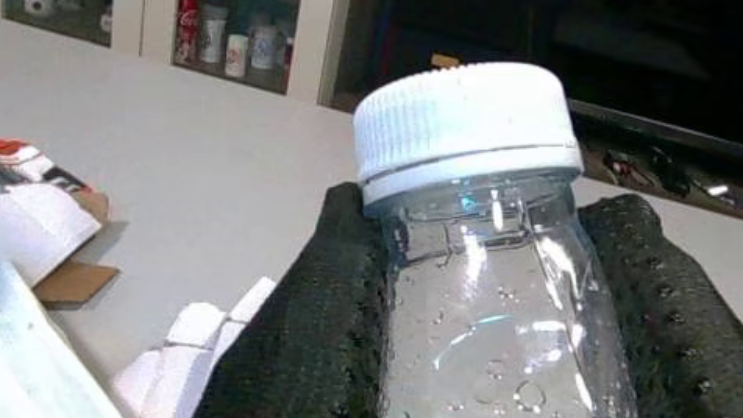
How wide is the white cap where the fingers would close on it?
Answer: 1.4 cm
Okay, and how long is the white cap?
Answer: 3.0 cm
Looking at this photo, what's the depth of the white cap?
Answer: 8.1 cm
